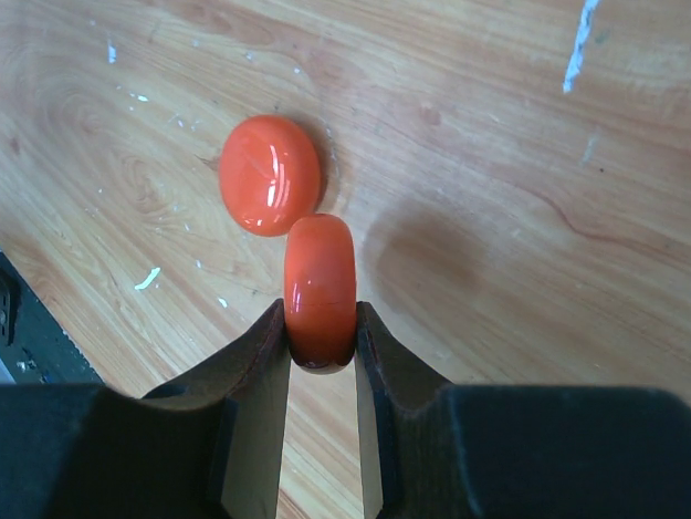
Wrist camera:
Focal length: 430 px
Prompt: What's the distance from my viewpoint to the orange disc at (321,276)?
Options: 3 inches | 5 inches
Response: 5 inches

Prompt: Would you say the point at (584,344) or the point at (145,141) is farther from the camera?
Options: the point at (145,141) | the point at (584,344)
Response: the point at (145,141)

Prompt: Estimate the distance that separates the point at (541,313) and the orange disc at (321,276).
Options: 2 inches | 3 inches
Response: 3 inches

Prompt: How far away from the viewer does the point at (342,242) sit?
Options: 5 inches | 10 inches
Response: 5 inches

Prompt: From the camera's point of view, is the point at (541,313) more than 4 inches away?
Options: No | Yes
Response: Yes

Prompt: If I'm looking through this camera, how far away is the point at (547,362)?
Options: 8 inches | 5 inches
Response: 5 inches

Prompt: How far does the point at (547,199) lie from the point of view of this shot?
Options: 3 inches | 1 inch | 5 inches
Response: 5 inches

